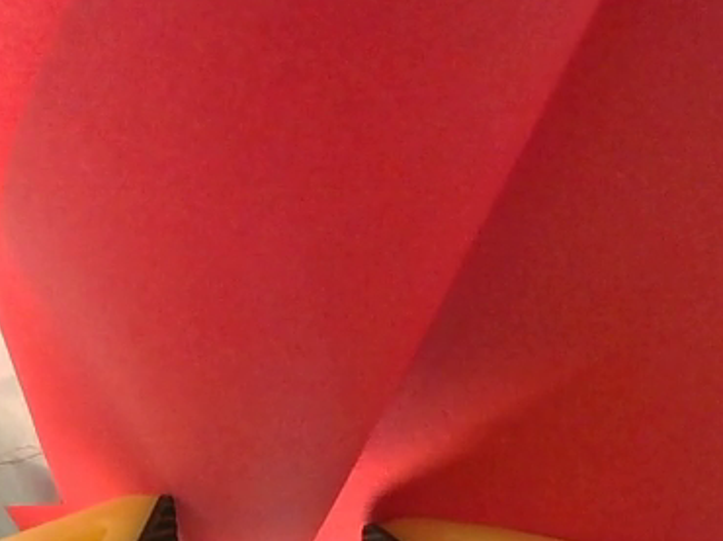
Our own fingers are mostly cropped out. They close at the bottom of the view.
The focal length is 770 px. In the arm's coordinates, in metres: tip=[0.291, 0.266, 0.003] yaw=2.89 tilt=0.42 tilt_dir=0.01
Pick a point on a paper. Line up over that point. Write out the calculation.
Paper: at (286, 163)
Where the gripper would land: (288, 532)
Error right in the picture ~ 0.000 m
Error up in the picture ~ 0.051 m
Picture right, in the arm's axes = (cos(yaw), sin(yaw)) = (cos(2.89), sin(2.89)) = (-0.969, 0.249)
Picture up, in the arm's axes = (-sin(yaw), cos(yaw)) = (-0.249, -0.969)
Move = error right * picture right + error up * picture up = 0.000 * (-0.969, 0.249) + 0.051 * (-0.249, -0.969) = (-0.013, -0.049) m
Goal = tip + move = (0.291, 0.266) + (-0.013, -0.049) = (0.278, 0.217) m
Distance to move = sqrt((-0.013)**2 + (-0.049)**2) = 0.051 m
Lined up to begin with (within 0.02 m)? 0.051 >= 0.02, so no
